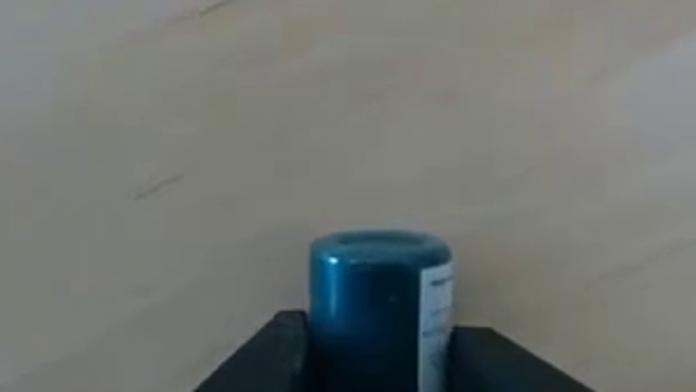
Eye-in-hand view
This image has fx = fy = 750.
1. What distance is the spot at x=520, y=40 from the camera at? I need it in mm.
I'd say 117 mm.
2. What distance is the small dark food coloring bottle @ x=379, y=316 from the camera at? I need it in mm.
I'd say 99 mm.
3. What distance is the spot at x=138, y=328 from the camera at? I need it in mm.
I'd say 118 mm.
